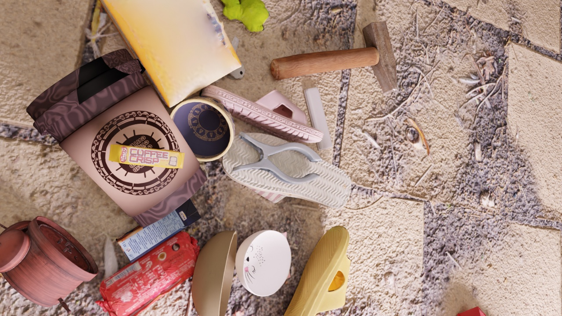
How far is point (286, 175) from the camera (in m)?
0.745
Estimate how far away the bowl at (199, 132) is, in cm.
70.2
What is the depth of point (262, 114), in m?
0.714
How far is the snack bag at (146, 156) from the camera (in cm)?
54.4
